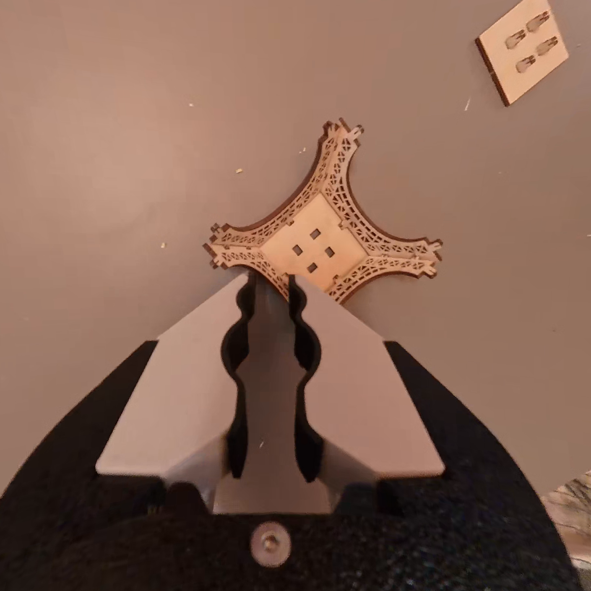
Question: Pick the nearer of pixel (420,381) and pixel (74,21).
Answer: pixel (420,381)

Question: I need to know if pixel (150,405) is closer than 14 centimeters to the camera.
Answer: yes

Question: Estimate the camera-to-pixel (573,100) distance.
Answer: 17.3 centimeters

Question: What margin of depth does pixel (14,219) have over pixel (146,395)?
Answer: 5.6 centimeters

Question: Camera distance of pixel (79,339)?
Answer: 14.5 centimeters

